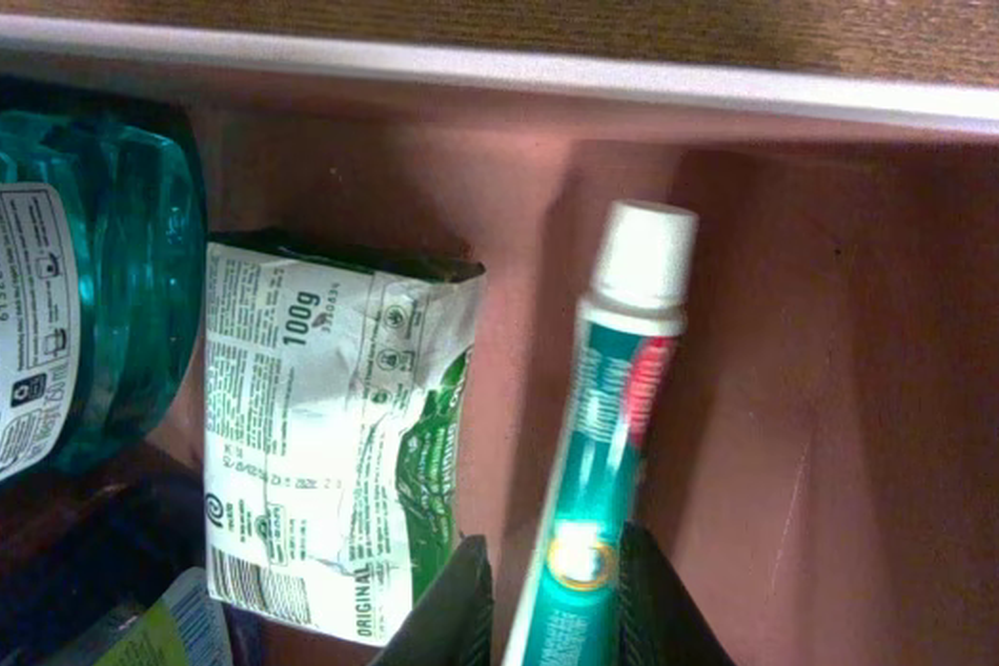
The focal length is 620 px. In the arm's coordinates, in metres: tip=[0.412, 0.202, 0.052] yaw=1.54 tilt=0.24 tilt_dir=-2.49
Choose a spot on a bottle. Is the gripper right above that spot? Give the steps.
Bottle: pixel (63, 193)
Going straight down, the gripper lands at: (568, 427)
Error right in the picture ≈ -0.091 m
Error up in the picture ≈ 0.055 m
Picture right, in the arm's axes = (cos(yaw), sin(yaw)) = (cos(1.54), sin(1.54)) = (0.031, 1.000)
Picture up, in the arm's axes = (-sin(yaw), cos(yaw)) = (-1.000, 0.031)
Move = error right * picture right + error up * picture up = -0.091 * (0.031, 1.000) + 0.055 * (-1.000, 0.031) = (-0.058, -0.089) m
Target = tip + move = (0.412, 0.202) + (-0.058, -0.089) = (0.354, 0.113) m
Length of the move = sqrt((-0.058)^2 + (-0.089)^2) = 0.106 m
Lined up (within 0.02 m)? 0.106 >= 0.02, so no
